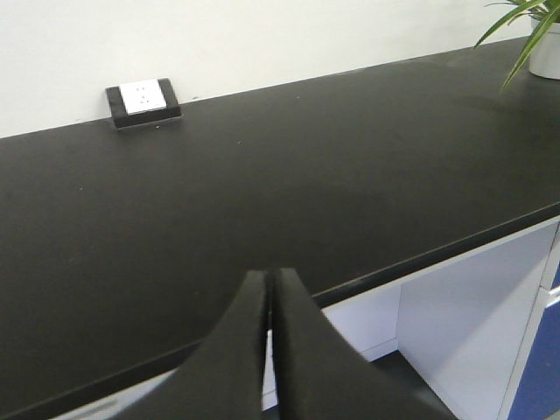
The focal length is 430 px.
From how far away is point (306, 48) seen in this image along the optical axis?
1.141 m

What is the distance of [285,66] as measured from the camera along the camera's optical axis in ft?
3.741

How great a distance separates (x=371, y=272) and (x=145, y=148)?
52.8cm

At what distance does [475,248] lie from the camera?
537 mm

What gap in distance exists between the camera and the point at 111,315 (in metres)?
0.455

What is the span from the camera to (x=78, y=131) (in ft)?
3.083

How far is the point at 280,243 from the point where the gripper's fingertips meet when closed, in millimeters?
426

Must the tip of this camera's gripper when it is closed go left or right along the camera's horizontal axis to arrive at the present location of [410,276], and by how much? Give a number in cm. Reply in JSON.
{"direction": "right", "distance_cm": 16.6}

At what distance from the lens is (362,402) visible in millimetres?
60

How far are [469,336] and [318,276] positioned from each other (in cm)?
68.6

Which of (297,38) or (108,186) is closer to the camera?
(108,186)

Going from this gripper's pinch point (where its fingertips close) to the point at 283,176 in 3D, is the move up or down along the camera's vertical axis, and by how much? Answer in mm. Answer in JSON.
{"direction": "up", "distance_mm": 53}

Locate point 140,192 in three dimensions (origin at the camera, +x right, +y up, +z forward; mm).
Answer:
(-206, -2, 684)

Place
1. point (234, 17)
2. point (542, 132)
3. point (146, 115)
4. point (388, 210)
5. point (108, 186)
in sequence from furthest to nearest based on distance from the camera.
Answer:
point (234, 17) > point (146, 115) > point (542, 132) > point (108, 186) > point (388, 210)

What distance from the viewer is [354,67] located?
122.9cm

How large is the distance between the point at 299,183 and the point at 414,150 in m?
0.222

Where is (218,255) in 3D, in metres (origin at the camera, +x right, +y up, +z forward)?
(-0.064, -0.080, 0.530)

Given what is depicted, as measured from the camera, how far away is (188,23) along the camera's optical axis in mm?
992

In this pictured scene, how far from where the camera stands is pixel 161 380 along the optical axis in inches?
16.33

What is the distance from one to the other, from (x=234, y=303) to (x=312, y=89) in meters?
1.040

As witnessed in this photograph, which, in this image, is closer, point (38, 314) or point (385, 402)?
point (385, 402)

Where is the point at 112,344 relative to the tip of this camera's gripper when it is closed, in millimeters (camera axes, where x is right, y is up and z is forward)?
(-155, -120, 303)

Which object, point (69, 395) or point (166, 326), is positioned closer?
point (69, 395)

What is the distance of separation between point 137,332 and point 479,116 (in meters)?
0.750

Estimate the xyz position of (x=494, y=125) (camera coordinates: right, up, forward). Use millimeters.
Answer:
(420, 122, 817)

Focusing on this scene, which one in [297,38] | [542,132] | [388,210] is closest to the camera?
[388,210]

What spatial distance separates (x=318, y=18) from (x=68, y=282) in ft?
2.939
